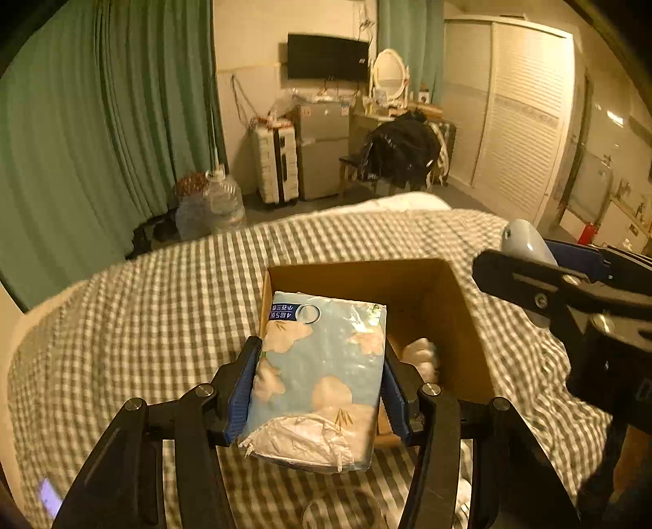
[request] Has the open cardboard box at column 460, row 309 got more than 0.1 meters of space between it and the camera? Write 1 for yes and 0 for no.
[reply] 1
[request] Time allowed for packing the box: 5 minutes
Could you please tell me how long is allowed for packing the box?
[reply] The time allowed for packing the box is 5 minutes.
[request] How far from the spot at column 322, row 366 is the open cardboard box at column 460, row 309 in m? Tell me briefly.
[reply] Just about 0.226 meters.
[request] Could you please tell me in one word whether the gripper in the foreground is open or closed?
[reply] Open
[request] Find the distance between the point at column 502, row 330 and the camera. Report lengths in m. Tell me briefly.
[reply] 0.326 meters, roughly.
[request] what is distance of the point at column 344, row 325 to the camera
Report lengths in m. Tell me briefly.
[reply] I'd estimate 0.097 meters.
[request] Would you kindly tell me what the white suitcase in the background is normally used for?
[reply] Carrying belongings when travelling.
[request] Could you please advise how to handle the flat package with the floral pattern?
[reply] Grip its sides gently.
